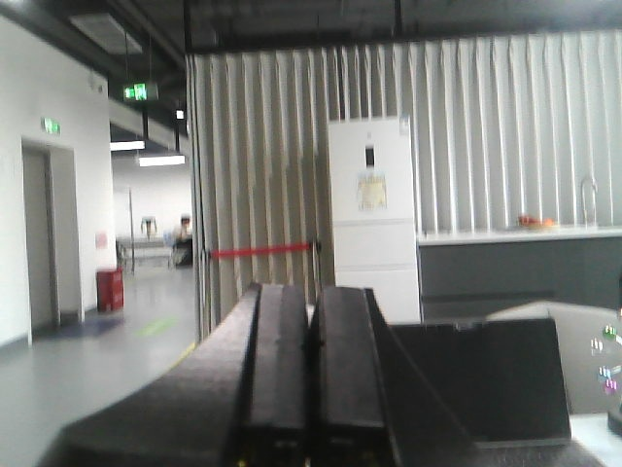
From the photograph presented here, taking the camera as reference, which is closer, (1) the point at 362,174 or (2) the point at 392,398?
(2) the point at 392,398

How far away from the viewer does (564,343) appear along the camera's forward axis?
1123 mm

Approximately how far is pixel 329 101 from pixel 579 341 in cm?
322.8

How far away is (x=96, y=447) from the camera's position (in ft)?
0.21

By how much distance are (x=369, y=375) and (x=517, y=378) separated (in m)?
0.86

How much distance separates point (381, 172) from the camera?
130.82 inches

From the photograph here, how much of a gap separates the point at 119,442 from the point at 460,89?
424.1cm

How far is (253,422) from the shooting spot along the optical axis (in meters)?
0.07

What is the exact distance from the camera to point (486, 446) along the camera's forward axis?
2.618 feet

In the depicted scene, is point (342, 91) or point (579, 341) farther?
point (342, 91)

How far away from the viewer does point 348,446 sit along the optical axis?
0.231 feet

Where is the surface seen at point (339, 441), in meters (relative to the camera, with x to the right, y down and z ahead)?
(0.004, 0.034, 0.070)

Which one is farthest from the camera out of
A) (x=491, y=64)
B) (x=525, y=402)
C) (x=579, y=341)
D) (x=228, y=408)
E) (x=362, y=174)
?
(x=491, y=64)

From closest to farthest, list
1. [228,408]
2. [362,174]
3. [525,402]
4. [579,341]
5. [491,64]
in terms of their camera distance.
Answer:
[228,408] < [525,402] < [579,341] < [362,174] < [491,64]

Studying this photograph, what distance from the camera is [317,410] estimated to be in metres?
0.07

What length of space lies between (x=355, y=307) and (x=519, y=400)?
0.85 meters

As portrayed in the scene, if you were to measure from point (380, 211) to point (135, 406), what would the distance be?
3306mm

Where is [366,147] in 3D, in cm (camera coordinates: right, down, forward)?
(38.4, -45.0, 331.9)

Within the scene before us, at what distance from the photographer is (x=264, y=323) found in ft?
0.32

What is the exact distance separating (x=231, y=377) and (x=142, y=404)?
0.56 inches

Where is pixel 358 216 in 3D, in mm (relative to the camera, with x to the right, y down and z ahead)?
(327, 32, 3350)

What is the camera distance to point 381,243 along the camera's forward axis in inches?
131.92

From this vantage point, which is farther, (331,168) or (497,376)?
(331,168)
